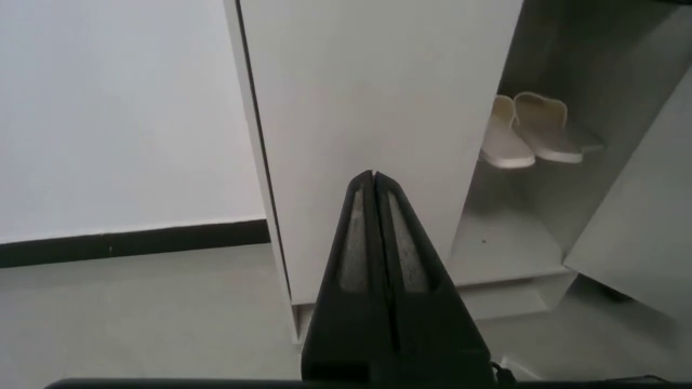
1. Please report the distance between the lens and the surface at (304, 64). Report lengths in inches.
11.1 in
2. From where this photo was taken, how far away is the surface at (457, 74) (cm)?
31.2 cm
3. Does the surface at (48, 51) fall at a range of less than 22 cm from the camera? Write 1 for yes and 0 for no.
0
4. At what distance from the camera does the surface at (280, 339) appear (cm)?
61.6 cm
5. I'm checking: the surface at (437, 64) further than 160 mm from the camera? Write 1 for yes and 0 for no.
1
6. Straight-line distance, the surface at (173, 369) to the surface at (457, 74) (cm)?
60.3 cm
